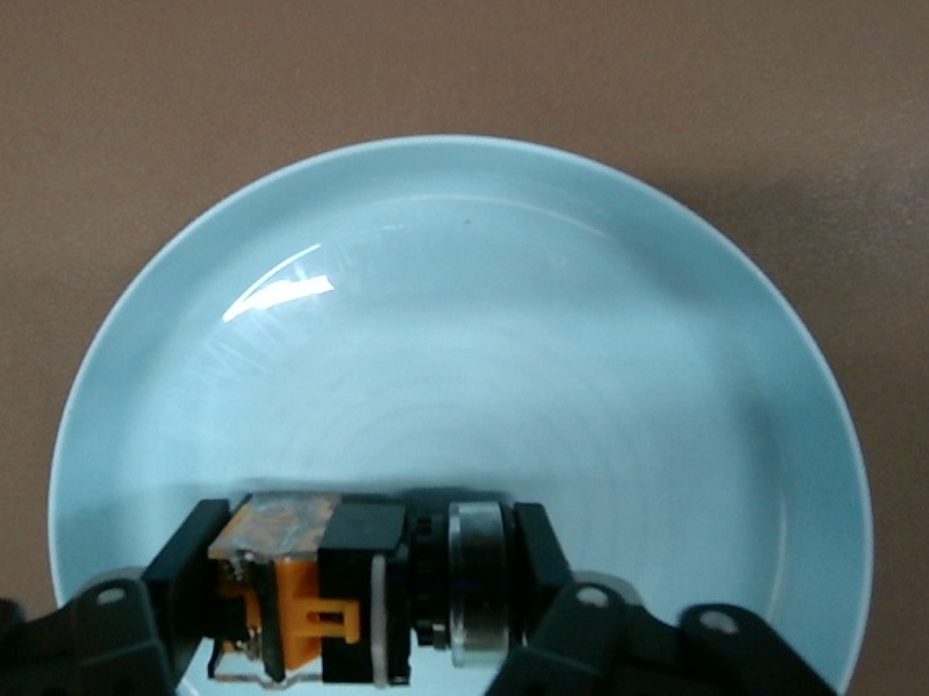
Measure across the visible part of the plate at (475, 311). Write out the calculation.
Real span ≈ 16.8 cm
Edge pixels: (90, 348), (854, 434)
Span in the image = √((854 - 90)² + (434 - 348)²) = 769 px
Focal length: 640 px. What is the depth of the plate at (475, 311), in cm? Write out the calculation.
Distance from the camera = focal length × real span / span in the image = 640 × 16.8 / 769 = 14.0 cm
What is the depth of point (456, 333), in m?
0.15
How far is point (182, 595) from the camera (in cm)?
12.4
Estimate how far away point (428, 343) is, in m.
0.15
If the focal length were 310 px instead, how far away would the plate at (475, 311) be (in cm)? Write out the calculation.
Distance from the camera = focal length × real span / span in the image = 310 × 16.8 / 769 = 6.8 cm
